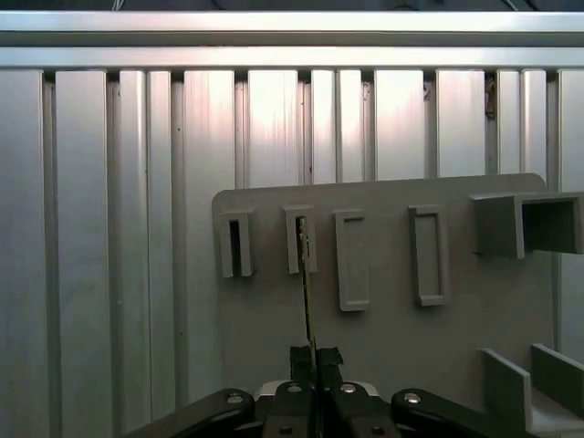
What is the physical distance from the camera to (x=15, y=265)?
0.223m

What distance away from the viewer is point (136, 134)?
0.738 ft

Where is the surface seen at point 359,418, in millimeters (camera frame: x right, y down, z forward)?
(18, 50, 92)

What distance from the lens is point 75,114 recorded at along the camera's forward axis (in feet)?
0.733

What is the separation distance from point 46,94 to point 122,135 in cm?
5.6

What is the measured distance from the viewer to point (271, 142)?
226 millimetres

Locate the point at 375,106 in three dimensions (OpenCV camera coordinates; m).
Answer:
(0.054, -0.074, 0.228)

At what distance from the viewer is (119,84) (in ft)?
0.751

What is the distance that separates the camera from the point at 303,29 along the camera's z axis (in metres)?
0.224

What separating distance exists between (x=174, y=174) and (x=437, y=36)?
188mm

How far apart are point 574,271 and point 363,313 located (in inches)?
5.56

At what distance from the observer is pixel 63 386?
223mm

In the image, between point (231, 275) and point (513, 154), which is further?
point (513, 154)

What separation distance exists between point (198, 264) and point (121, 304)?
5.5 centimetres

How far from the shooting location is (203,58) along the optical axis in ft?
0.737

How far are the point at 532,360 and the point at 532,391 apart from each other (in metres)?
0.017

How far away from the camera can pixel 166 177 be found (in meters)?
0.225

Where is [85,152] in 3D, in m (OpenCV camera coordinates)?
(-0.128, -0.045, 0.224)

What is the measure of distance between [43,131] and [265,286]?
16.9cm
